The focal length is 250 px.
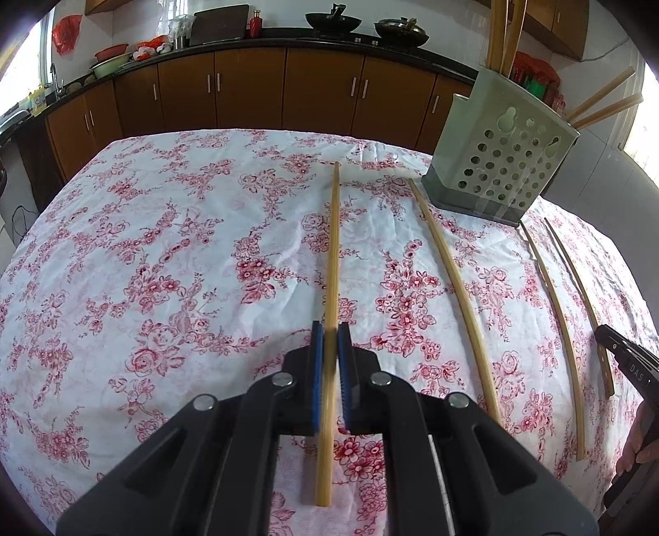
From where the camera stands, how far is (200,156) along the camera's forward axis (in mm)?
227

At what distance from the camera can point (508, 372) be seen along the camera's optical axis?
121mm

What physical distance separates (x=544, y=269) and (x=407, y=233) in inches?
6.25

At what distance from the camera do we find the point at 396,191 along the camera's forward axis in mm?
223

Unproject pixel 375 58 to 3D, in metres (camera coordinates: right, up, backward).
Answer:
(0.225, 0.986, -0.865)

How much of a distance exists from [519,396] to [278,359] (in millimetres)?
151

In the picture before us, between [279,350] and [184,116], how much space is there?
1.52 meters

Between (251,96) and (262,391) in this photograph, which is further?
(251,96)

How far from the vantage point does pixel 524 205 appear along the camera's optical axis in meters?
0.21

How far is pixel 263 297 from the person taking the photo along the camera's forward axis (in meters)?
0.14

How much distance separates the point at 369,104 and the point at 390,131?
0.19m

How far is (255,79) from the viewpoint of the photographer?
3.117 feet

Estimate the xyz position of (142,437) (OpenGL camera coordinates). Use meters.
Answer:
(-0.088, -0.080, -0.075)

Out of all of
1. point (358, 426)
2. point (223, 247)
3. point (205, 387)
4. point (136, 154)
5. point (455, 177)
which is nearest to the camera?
point (358, 426)

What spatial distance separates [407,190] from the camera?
0.748ft

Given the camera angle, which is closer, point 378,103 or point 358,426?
point 358,426

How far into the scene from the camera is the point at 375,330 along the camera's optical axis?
133 millimetres
